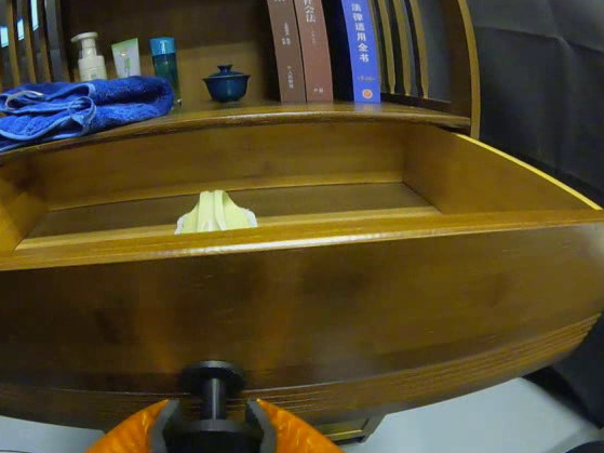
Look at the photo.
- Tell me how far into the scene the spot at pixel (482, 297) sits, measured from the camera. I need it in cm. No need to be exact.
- Maybe 14 cm.
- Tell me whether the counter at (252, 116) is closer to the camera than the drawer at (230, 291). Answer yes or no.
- No.
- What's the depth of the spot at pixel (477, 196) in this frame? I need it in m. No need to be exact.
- About 0.31 m.
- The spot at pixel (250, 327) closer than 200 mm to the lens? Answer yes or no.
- Yes.
